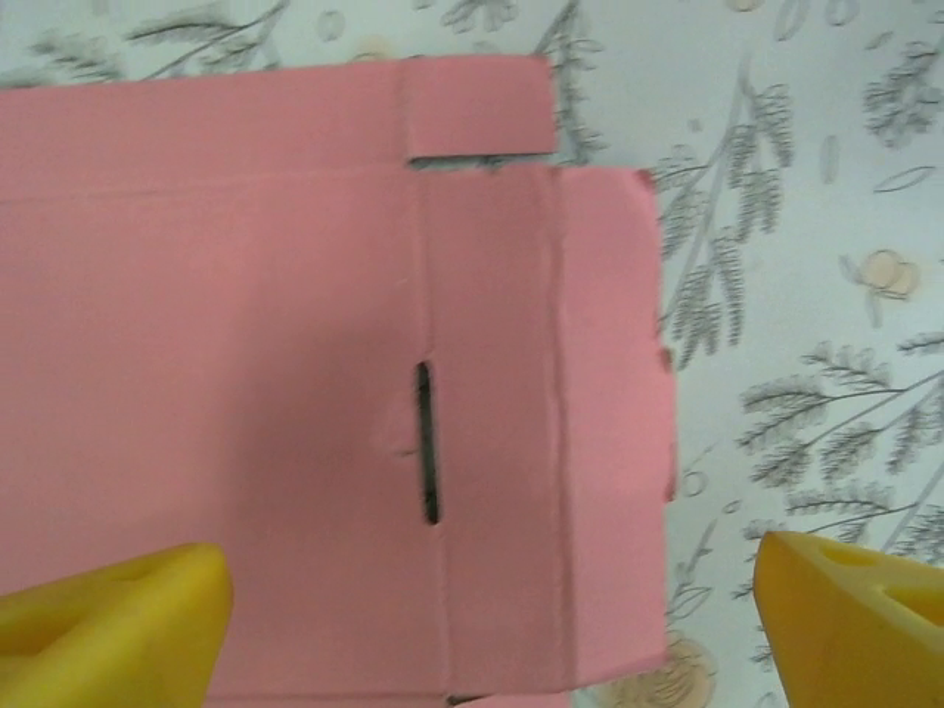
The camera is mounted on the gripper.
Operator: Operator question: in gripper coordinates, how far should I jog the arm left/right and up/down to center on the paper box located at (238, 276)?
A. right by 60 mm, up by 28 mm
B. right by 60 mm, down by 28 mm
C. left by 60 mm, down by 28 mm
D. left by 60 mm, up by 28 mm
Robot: D
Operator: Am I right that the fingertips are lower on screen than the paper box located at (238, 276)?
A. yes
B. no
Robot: A
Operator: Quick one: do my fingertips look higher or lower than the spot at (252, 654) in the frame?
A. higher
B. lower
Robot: A
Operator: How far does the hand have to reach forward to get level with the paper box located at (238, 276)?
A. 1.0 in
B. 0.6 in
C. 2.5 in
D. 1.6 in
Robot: C
